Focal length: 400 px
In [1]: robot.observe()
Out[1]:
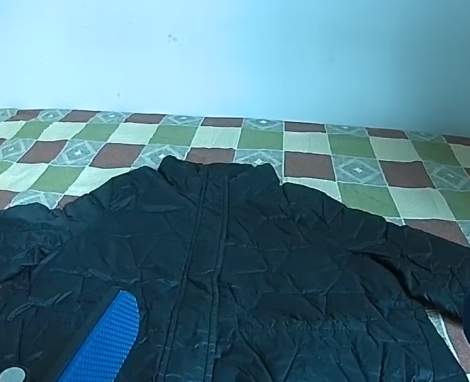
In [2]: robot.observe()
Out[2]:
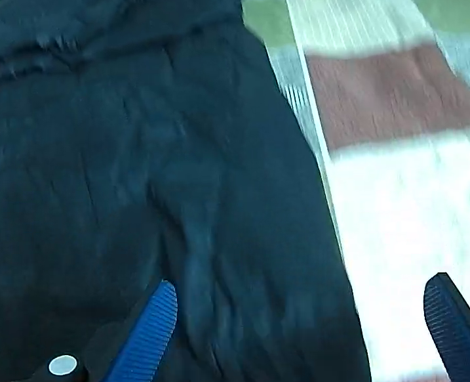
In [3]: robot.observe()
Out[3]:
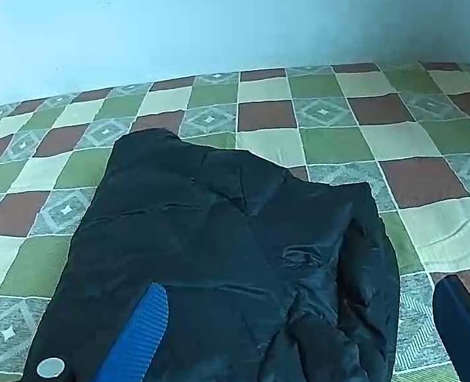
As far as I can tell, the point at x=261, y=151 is 579 mm from the camera.
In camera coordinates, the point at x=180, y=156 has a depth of 420 mm.
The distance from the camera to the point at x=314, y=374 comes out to 224 mm.
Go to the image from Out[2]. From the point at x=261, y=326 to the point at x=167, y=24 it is 227 mm.
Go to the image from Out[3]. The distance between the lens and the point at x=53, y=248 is 464 mm.
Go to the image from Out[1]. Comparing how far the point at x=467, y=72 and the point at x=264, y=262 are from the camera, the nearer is the point at x=264, y=262.
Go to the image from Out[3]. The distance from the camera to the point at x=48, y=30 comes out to 817 mm.
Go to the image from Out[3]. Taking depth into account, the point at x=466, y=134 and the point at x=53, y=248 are 606 mm apart.
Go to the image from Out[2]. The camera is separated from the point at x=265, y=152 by 190 mm.
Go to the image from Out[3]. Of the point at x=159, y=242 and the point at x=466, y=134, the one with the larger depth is the point at x=466, y=134.
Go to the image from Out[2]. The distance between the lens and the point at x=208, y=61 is 243 mm.
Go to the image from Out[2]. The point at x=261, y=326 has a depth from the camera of 139 mm.
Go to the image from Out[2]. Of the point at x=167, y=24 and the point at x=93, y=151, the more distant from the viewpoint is the point at x=167, y=24.
